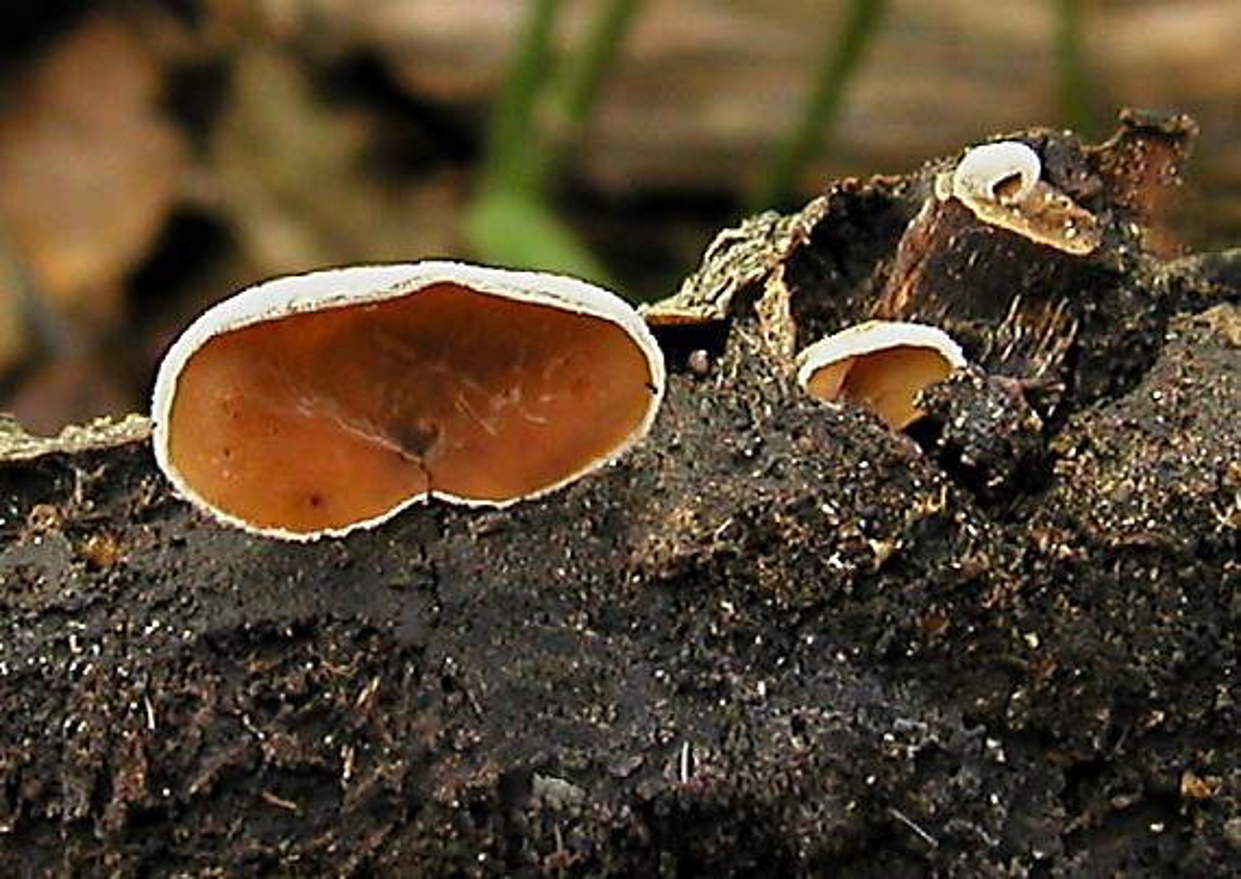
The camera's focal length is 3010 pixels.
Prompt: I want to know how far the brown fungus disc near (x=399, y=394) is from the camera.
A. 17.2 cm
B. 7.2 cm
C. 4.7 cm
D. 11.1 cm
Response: A

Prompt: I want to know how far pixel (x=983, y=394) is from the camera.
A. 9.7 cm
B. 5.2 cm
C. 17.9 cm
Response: C

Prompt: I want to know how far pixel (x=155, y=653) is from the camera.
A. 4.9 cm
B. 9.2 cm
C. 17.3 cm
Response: C

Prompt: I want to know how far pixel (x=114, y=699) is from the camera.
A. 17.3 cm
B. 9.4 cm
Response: A

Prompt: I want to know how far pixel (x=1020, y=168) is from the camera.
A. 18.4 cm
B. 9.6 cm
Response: A

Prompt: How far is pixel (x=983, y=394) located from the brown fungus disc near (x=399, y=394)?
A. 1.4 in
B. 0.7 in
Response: A

